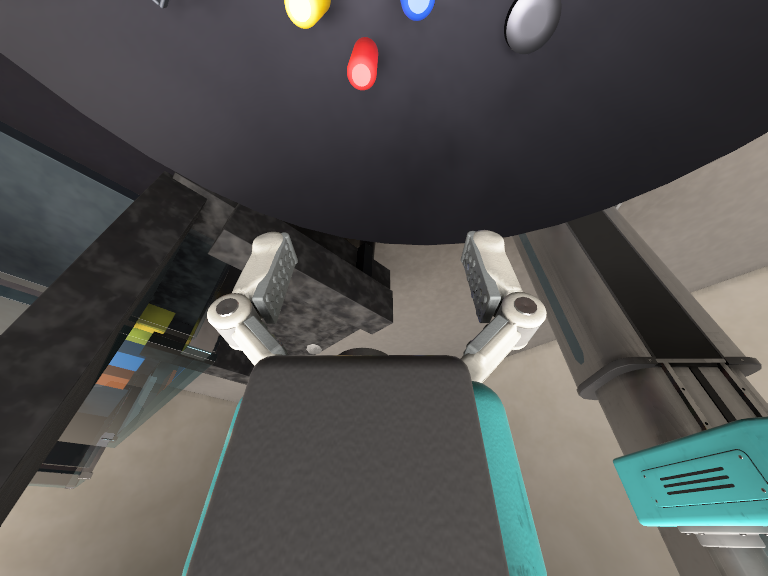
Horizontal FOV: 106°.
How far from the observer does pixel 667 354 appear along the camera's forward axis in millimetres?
571

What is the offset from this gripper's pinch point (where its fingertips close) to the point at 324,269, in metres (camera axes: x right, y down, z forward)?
(-0.160, -0.032, 0.661)

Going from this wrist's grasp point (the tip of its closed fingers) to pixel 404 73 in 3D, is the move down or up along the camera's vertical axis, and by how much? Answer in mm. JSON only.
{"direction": "up", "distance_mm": 232}

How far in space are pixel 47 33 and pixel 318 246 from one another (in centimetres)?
55.2

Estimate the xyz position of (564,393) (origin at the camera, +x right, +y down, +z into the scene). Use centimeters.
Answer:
(131.3, 76.7, 208.1)

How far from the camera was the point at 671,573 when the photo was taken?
1.41m

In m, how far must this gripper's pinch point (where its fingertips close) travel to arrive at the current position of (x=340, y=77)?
0.32

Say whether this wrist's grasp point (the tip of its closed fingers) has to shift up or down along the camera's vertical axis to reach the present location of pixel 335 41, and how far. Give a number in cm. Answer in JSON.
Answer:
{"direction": "up", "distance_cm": 25.1}

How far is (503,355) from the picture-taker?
0.08 m

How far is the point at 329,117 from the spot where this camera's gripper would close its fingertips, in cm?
33.0

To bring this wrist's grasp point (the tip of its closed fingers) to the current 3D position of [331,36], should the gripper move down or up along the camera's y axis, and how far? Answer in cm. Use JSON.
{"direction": "up", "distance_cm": 25.4}

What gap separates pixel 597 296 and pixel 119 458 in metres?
3.83

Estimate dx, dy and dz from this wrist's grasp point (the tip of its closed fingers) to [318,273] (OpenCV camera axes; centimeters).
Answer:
(-17.1, -2.0, 63.7)

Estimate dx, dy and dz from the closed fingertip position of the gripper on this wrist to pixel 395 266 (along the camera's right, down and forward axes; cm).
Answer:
(6.9, -10.7, 154.8)

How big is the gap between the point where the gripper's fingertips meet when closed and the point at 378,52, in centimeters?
31.6

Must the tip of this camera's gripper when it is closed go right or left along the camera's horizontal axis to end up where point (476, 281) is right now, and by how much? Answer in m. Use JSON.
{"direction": "right", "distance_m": 0.035}

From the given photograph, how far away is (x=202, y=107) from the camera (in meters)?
0.36

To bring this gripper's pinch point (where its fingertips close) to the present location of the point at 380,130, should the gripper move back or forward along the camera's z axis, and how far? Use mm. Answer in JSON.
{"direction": "forward", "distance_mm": 263}

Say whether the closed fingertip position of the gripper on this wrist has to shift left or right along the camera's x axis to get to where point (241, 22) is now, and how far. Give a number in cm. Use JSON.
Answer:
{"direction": "left", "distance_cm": 14.8}

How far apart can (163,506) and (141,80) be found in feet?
12.17
